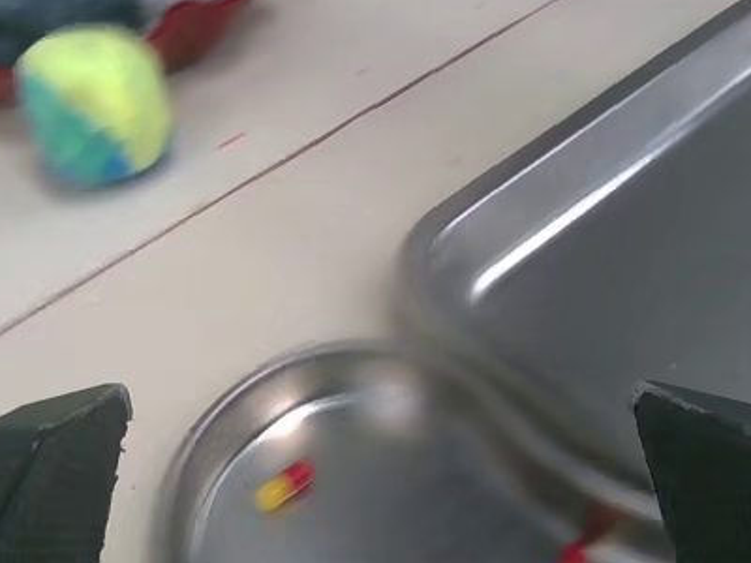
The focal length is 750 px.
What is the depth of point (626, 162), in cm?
30.5
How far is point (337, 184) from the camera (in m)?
0.32
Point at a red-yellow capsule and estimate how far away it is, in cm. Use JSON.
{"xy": [297, 479], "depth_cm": 22.0}
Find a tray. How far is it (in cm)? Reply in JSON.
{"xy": [430, 503], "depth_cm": 21.1}
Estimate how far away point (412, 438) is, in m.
0.23
